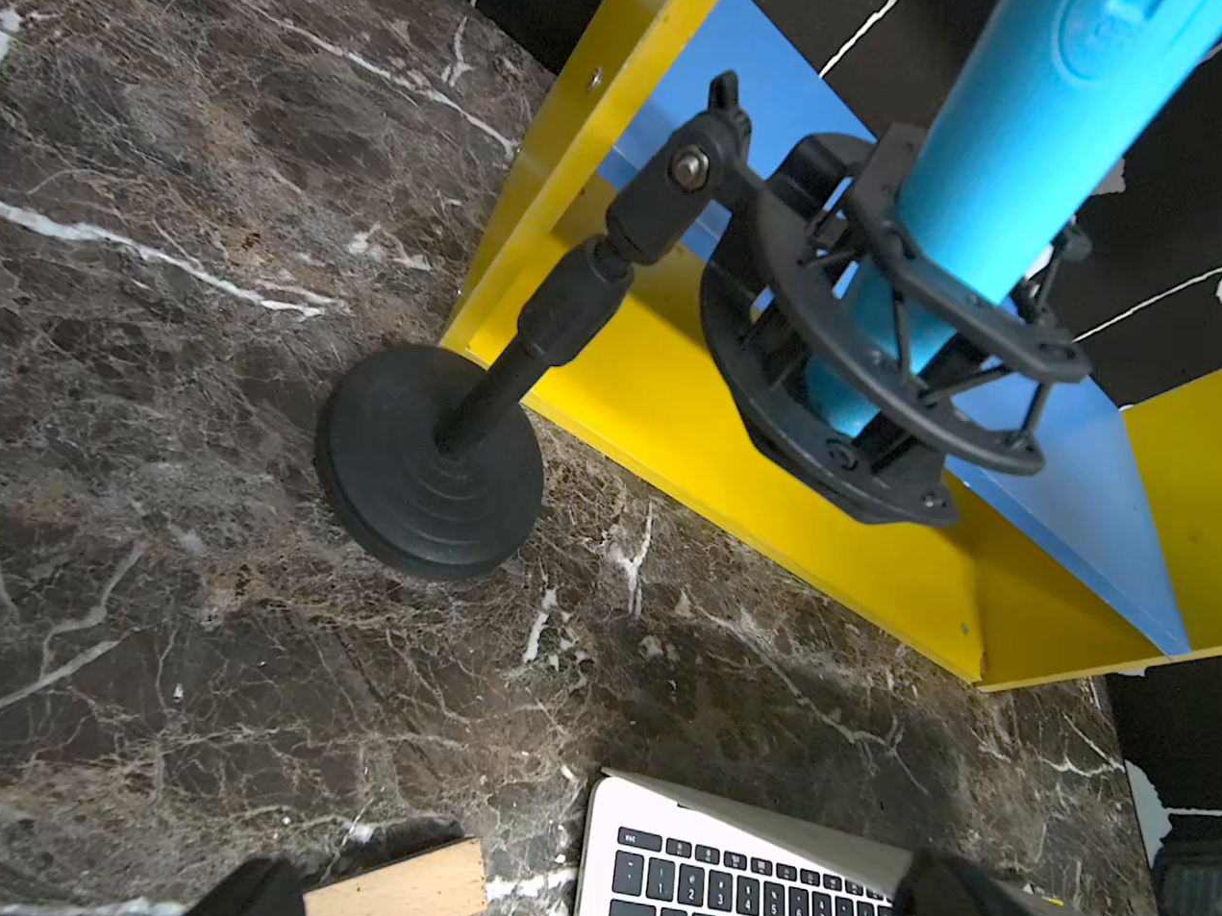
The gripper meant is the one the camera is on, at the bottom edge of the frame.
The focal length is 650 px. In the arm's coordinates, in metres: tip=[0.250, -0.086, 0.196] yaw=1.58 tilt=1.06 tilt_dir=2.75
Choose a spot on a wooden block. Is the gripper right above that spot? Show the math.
Wooden block: at (364, 914)
Going straight down, the gripper lands at: (303, 873)
Gap right in the picture ~ 0.020 m
Gap up in the picture ~ -0.012 m
Picture right, in the arm's axes = (cos(yaw), sin(yaw)) = (cos(1.58), sin(1.58)) = (-0.009, 1.000)
Picture up, in the arm's axes = (-sin(yaw), cos(yaw)) = (-1.000, -0.009)
Move = gap right * picture right + gap up * picture up = 0.020 * (-0.009, 1.000) + (-0.012) * (-1.000, -0.009) = (0.012, 0.020) m
Target = tip + move = (0.250, -0.086) + (0.012, 0.020) = (0.262, -0.066) m
Length of the move = sqrt(0.012**2 + 0.020**2) = 0.023 m
Lined up (within 0.02 m)? 0.023 >= 0.02, so no
